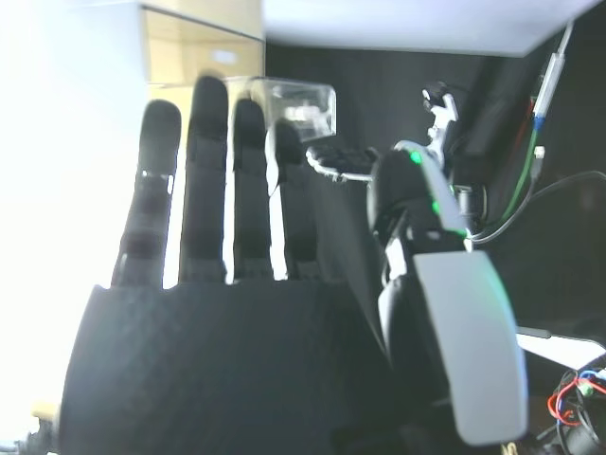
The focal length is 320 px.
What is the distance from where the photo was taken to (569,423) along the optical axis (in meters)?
0.36

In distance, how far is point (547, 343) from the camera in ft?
1.77

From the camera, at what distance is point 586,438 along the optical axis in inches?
13.31
